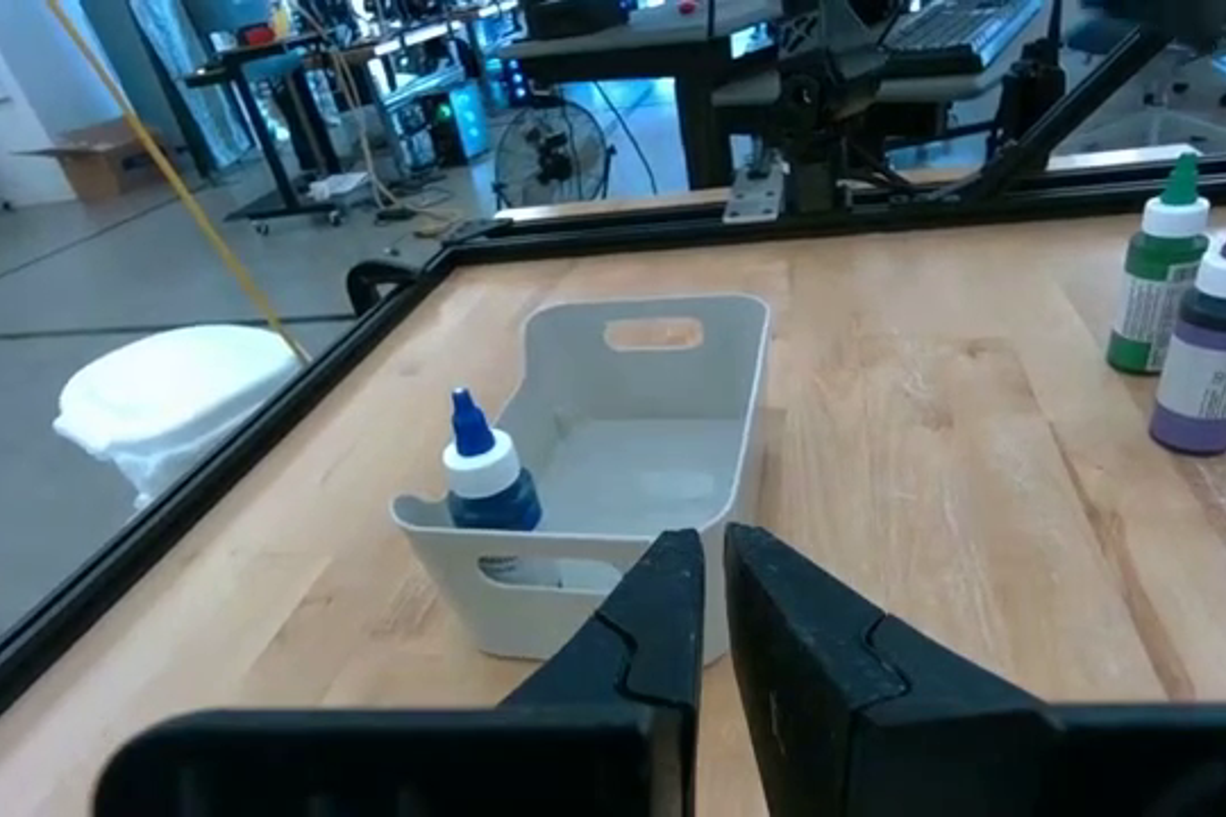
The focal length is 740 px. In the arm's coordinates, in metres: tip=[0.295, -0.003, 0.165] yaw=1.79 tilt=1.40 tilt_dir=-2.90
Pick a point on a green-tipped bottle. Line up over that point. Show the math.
Green-tipped bottle: at (1163, 253)
Where the gripper would land: below the image
Offset right in the image ≈ 0.256 m
Offset up in the image ≈ 0.288 m
Image right, in the arm's axes = (cos(yaw), sin(yaw)) = (cos(1.79), sin(1.79)) = (-0.217, 0.976)
Image up, in the arm's axes = (-sin(yaw), cos(yaw)) = (-0.976, -0.217)
Move = offset right * image right + offset up * image up = 0.256 * (-0.217, 0.976) + 0.288 * (-0.976, -0.217) = (-0.337, 0.187) m
Goal = tip + move = (0.295, -0.003) + (-0.337, 0.187) = (-0.042, 0.184) m
Distance to move = sqrt((-0.337)^2 + 0.187^2) = 0.385 m
Lined up before moving (within 0.02 m)? 0.385 >= 0.02, so no
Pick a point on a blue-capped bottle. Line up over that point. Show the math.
Blue-capped bottle: at (491, 486)
Where the gripper would land: below the image
Offset right in the image ≈ -0.077 m
Offset up in the image ≈ 0.142 m
Image right, in the arm's axes = (cos(yaw), sin(yaw)) = (cos(1.79), sin(1.79)) = (-0.217, 0.976)
Image up, in the arm's axes = (-sin(yaw), cos(yaw)) = (-0.976, -0.217)
Move = offset right * image right + offset up * image up = -0.077 * (-0.217, 0.976) + 0.142 * (-0.976, -0.217) = (-0.122, -0.106) m
Goal = tip + move = (0.295, -0.003) + (-0.122, -0.106) = (0.173, -0.109) m
Distance to move = sqrt((-0.122)^2 + (-0.106)^2) = 0.162 m
Lined up before moving (within 0.02 m)? 0.162 >= 0.02, so no
